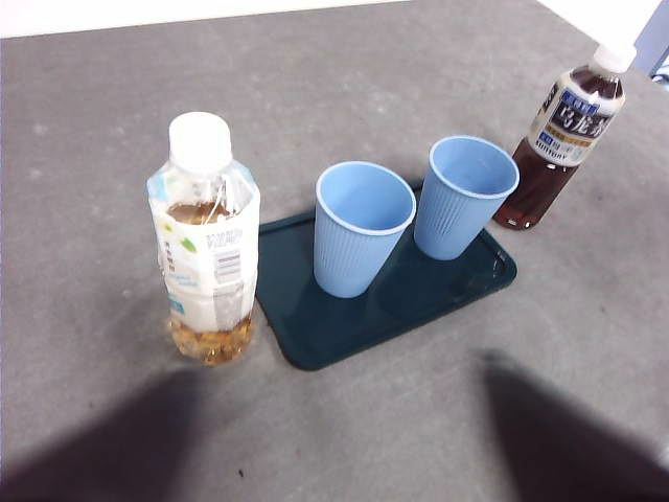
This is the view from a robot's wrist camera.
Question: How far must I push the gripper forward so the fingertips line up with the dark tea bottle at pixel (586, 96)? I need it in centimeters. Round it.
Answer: 33 centimeters.

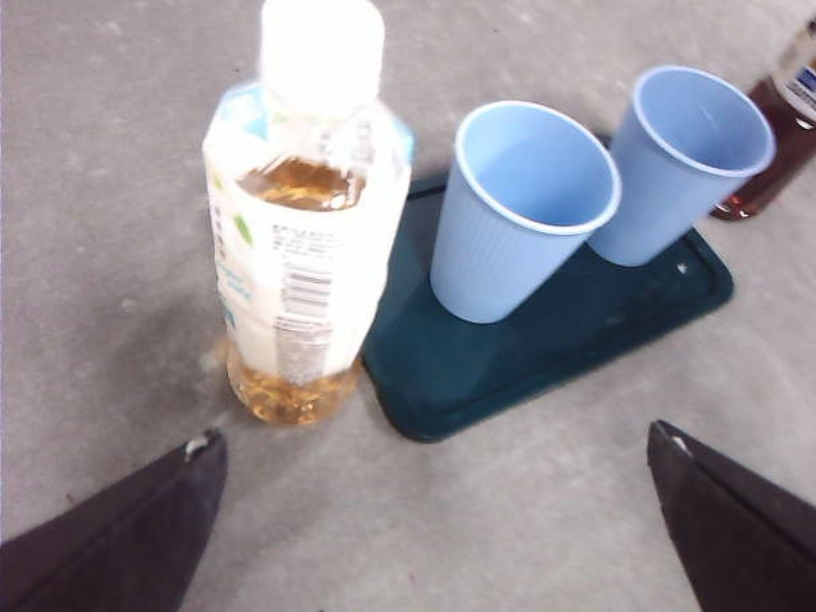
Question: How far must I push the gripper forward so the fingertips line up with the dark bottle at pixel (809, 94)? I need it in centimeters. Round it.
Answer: 28 centimeters.

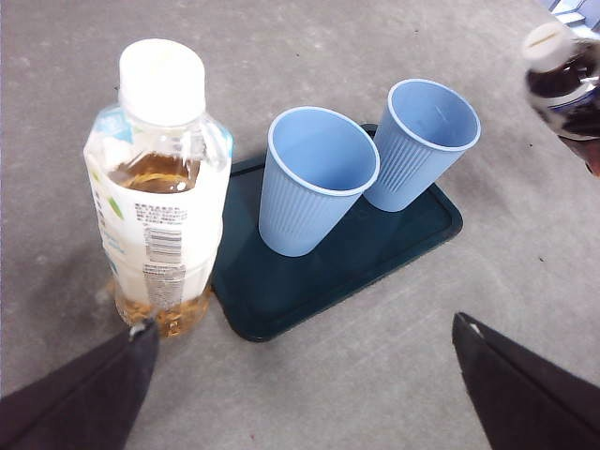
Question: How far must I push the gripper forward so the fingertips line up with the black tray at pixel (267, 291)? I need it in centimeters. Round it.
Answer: 20 centimeters.

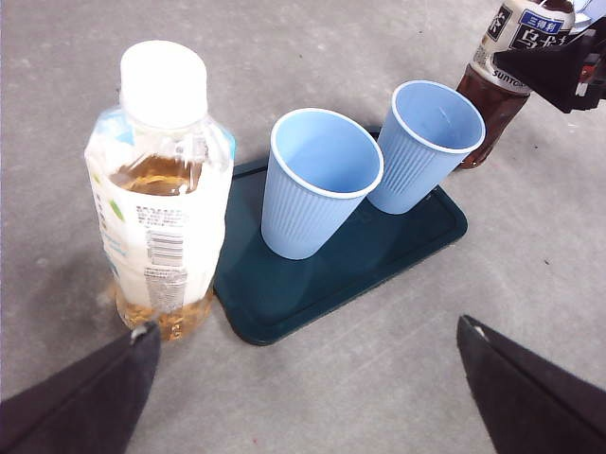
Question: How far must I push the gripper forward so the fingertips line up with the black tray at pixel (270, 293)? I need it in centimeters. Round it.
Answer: 20 centimeters.

